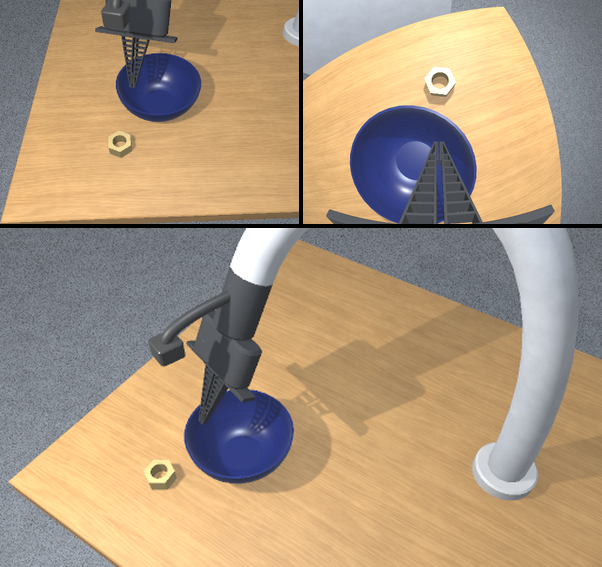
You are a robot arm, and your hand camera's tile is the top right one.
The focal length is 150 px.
Report the depth value at the nut near (441, 73). Round it. Answer: 0.21 m
Please report the distance between the lens and the spot at pixel (455, 144). Round it. Answer: 0.19 m
How far is the bowl near (403, 155) from me, looking through this camera? Round it. Answer: 0.21 m
How far is the spot at pixel (343, 107) from where the picture was taken? Round it. Answer: 0.21 m
distance from camera to the spot at pixel (382, 2)? Round it. Answer: 0.39 m
Using depth, how far is the spot at pixel (455, 144) from the nut near (441, 73)? Round it. Answer: 0.10 m
The spot at pixel (560, 138) — depth? Round it. Answer: 0.94 m
